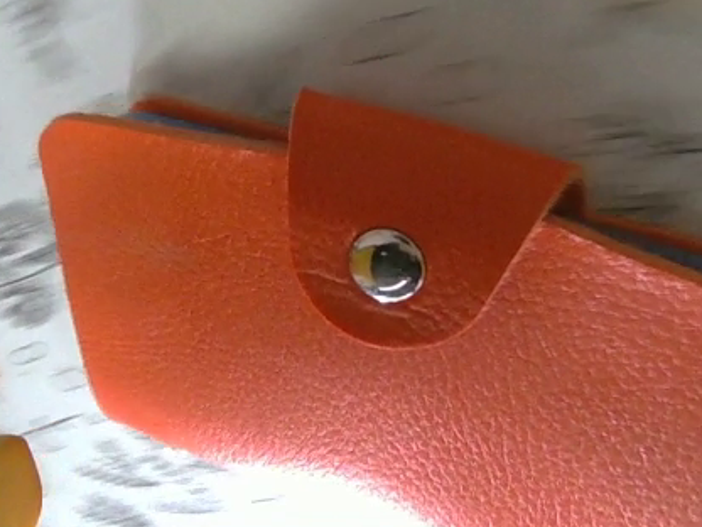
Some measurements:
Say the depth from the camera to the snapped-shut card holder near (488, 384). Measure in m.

about 0.079 metres

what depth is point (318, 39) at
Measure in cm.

about 8.8 centimetres

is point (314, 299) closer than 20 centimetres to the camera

yep

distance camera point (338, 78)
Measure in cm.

about 9.0 centimetres

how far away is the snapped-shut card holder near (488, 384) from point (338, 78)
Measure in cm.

about 4.5 centimetres

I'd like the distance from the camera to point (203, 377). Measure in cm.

about 9.8 centimetres

